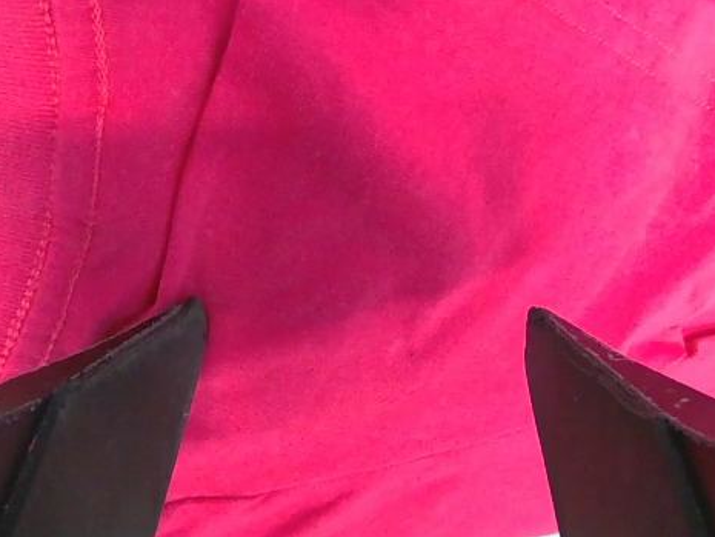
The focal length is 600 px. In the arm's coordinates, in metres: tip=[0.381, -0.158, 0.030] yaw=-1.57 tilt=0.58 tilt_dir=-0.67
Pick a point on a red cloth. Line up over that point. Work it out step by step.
Red cloth: at (375, 113)
Spot straight below the gripper: (348, 299)
Gap right in the image ≈ 0.009 m
Gap up in the image ≈ 0.047 m
Image right, in the arm's axes = (cos(yaw), sin(yaw)) = (cos(-1.57), sin(-1.57)) = (0.001, -1.000)
Image up, in the arm's axes = (-sin(yaw), cos(yaw)) = (1.000, 0.001)
Move = gap right * image right + gap up * image up = 0.009 * (0.001, -1.000) + 0.047 * (1.000, 0.001) = (0.047, -0.009) m
Goal = tip + move = (0.381, -0.158) + (0.047, -0.009) = (0.428, -0.167) m
Distance to move = sqrt(0.047^2 + (-0.009)^2) = 0.048 m
Lined up to begin with (within 0.02 m)? 0.048 >= 0.02, so no
